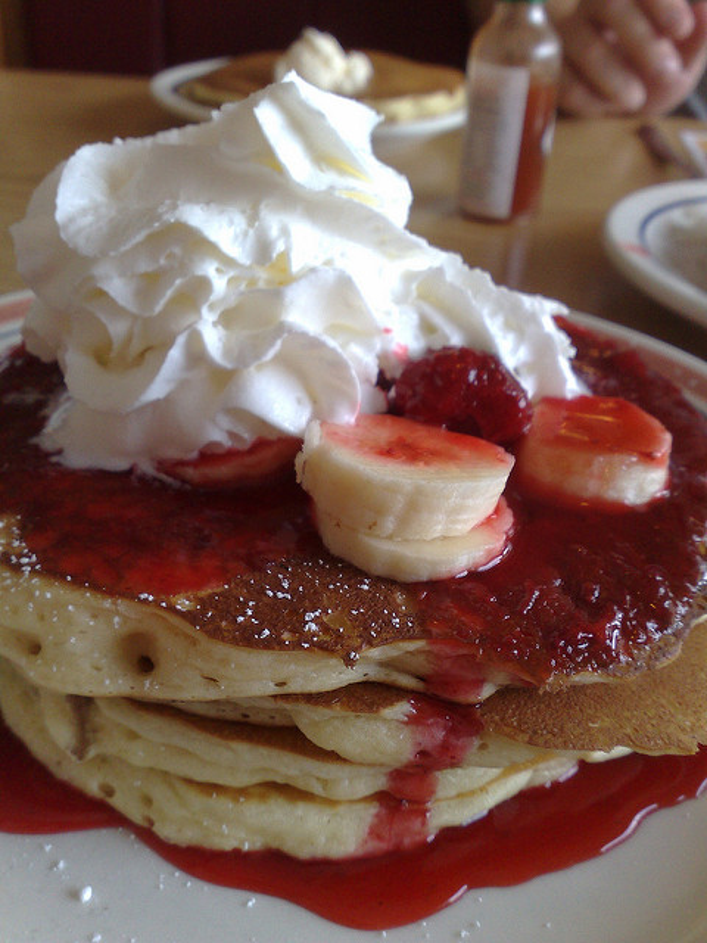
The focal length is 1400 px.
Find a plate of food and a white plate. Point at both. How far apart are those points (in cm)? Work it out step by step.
Plate of food: at (377, 86), depth: about 107.6 cm
White plate: at (198, 111), depth: about 98.4 cm
Offset across the image: about 13.5 cm
Depth offset = 107.6 - 98.4 = 9.2 cm
Distance = sqrt(offset across the image^2 + depth offset^2) = sqrt(13.5^2 + 9.2^2) = 16.3 cm
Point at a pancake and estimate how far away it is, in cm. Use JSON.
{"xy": [382, 92], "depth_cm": 106.1}
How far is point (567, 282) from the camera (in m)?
0.832
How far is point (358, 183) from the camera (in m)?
0.572
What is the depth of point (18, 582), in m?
0.520
